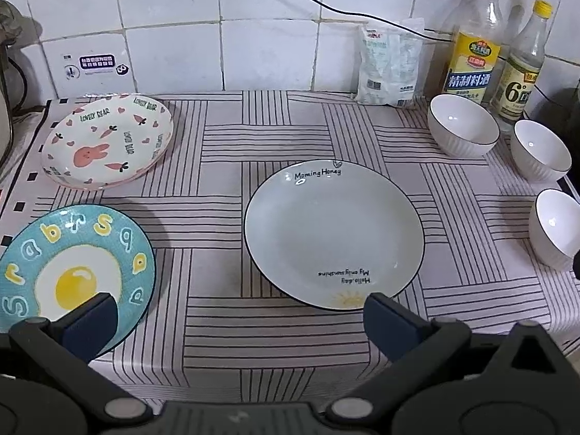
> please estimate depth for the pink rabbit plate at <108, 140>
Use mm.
600 millimeters.
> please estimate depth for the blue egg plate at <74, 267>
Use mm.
442 millimeters.
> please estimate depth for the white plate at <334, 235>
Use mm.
471 millimeters.
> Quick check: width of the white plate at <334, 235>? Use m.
0.224 meters.
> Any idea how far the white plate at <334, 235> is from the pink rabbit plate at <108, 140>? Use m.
0.383 meters.
